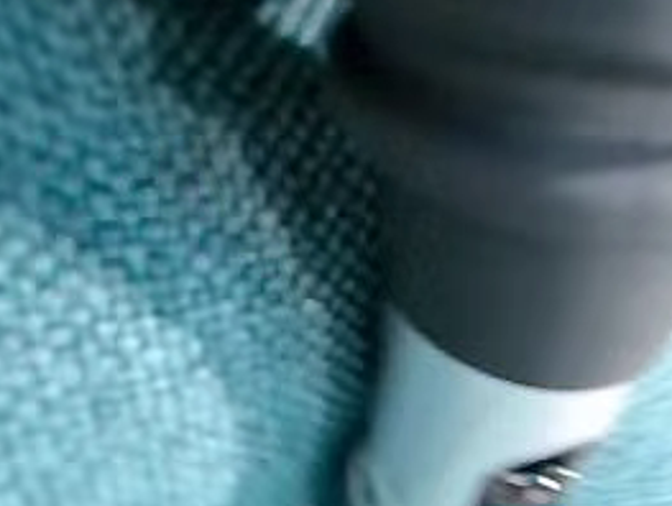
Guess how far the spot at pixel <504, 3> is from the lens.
2.5 inches.
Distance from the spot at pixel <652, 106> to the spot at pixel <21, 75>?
approx 2.5 inches
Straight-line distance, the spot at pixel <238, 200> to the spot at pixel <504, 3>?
They're about 1.4 inches apart.
